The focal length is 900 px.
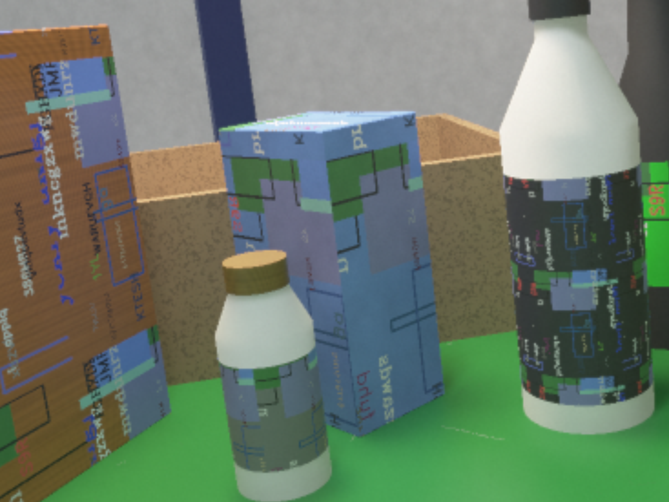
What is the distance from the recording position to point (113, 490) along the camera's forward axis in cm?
46.0

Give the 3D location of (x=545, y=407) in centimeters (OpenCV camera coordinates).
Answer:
(10.8, 8.0, 45.8)

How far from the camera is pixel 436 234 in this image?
583 mm

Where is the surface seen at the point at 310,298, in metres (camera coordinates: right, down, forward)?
(-0.012, 0.025, 0.482)

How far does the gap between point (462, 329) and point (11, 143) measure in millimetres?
307

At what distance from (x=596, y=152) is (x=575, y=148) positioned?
1.1 centimetres

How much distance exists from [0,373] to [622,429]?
0.988ft

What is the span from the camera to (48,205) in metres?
0.457

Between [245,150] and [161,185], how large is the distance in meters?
0.369

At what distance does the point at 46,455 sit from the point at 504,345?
0.920ft

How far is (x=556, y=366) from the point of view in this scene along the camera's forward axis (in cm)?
44.6

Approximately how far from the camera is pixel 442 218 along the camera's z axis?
0.581 metres

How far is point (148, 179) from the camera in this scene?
2.771 feet

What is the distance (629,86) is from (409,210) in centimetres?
15.6

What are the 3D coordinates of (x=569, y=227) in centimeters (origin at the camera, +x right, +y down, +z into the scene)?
(11.2, -1.1, 42.3)

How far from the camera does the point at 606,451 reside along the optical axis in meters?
0.429

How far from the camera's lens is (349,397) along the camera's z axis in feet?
1.564

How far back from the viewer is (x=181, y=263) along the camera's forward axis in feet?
1.874
